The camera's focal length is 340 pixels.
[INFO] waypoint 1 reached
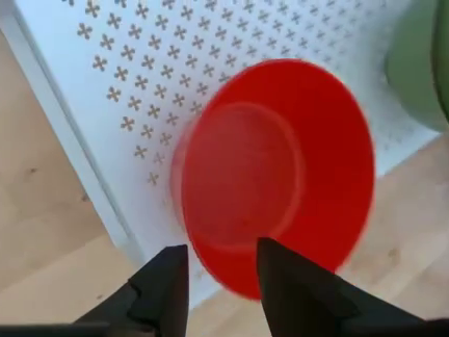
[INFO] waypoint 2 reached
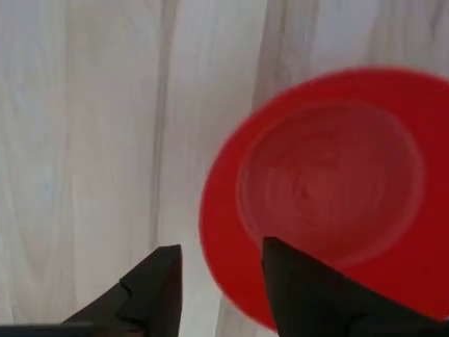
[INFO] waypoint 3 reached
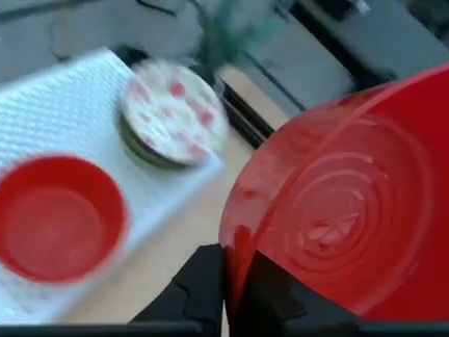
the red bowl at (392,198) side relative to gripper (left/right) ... right
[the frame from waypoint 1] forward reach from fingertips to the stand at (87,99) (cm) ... 8.2
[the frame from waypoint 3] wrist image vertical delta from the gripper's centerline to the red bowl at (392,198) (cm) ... 0.5 up
